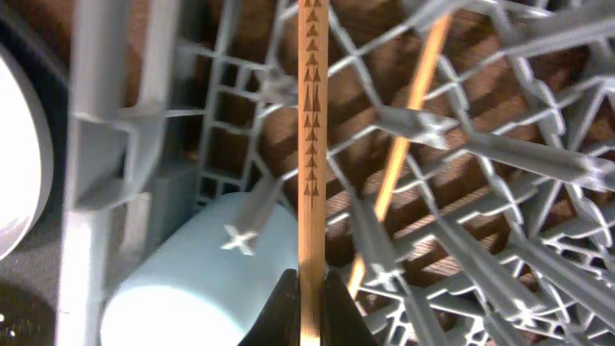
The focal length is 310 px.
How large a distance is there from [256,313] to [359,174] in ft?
0.344

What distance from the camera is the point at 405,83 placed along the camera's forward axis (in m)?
0.179

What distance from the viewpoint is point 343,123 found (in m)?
0.187

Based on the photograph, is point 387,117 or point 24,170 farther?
point 24,170

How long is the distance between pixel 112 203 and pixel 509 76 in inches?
8.14

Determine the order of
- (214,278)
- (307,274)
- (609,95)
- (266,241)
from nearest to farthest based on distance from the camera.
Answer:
(307,274), (214,278), (266,241), (609,95)

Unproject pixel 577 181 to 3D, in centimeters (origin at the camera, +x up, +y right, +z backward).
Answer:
(-0.3, 8.9, -10.1)

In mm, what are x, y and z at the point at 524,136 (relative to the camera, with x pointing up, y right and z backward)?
(20, 128, -181)

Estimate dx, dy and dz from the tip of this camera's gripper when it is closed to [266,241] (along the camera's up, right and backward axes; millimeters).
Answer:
(2, -18, -52)

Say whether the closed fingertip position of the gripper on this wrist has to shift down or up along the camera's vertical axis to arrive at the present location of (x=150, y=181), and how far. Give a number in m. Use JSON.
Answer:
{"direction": "up", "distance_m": 0.031}

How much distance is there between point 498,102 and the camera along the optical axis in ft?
0.589

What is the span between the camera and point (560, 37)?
13.3 cm

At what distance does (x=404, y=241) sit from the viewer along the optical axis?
0.193 m

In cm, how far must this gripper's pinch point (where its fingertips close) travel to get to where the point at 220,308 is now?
3.4

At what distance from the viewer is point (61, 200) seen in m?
0.212

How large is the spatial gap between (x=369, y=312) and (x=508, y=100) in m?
0.159

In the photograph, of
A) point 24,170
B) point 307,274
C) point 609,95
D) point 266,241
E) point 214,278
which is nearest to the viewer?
point 307,274

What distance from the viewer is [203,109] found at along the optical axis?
178 mm

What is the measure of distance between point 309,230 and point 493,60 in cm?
15.4

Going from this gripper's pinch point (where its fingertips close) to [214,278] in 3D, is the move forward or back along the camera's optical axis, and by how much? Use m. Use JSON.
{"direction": "forward", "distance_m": 0.018}

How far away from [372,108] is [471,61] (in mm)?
61

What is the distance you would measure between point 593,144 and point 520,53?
0.073m

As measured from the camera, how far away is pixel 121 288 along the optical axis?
111mm

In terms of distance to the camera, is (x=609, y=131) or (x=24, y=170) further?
(x=24, y=170)

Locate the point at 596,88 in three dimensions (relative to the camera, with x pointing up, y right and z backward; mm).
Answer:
(45, 157, -167)

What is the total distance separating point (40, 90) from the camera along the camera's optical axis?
0.181 m

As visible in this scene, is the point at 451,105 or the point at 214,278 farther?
the point at 451,105
